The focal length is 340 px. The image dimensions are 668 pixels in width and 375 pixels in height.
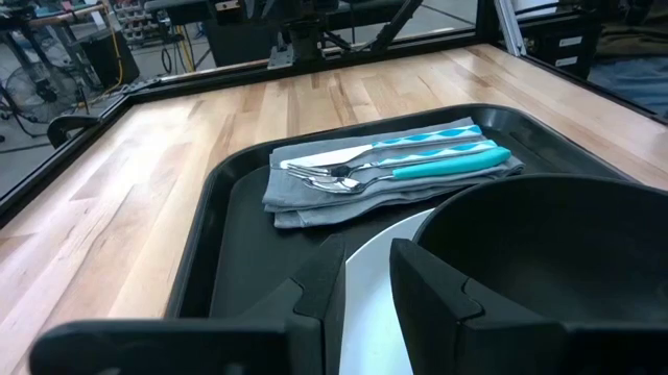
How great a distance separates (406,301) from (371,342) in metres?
0.132

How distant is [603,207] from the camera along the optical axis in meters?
0.178

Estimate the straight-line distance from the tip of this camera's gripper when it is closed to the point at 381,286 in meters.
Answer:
0.125

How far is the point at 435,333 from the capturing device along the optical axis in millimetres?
65

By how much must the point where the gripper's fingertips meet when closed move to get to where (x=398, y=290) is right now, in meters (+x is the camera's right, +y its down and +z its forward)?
(0.006, 0.007, -0.020)

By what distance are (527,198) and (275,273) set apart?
186 mm

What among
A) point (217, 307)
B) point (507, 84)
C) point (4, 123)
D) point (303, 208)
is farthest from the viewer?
point (4, 123)

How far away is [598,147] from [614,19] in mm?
538

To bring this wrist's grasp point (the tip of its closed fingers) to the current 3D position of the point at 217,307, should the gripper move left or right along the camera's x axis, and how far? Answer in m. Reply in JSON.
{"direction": "left", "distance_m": 0.098}

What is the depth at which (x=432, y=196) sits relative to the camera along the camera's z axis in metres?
0.305

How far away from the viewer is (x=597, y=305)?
0.178 metres

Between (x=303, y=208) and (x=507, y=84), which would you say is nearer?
(x=303, y=208)

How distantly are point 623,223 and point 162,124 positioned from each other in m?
0.622

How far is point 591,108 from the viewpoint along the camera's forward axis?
0.413 m

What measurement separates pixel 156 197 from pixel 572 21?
2.674 feet

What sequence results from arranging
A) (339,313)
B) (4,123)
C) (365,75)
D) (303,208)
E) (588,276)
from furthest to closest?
(4,123)
(365,75)
(303,208)
(588,276)
(339,313)

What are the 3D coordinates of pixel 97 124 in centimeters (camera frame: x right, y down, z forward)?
(-42.0, -11.7, 58.7)

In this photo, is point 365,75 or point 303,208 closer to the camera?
point 303,208

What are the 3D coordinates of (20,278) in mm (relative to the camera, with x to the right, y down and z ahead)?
(-291, 81, 308)

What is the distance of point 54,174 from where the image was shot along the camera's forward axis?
0.473 meters

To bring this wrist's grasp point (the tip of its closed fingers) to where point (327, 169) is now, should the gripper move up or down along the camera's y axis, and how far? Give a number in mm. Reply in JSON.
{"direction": "up", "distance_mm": 41}

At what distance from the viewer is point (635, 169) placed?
311 mm

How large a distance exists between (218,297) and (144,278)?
0.270 ft

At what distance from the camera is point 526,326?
0.124 ft

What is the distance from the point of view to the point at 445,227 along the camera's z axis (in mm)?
176

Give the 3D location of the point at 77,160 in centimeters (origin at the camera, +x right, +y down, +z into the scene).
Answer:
(-39.5, -4.6, 51.0)

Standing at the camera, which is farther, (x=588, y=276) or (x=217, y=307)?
(x=217, y=307)
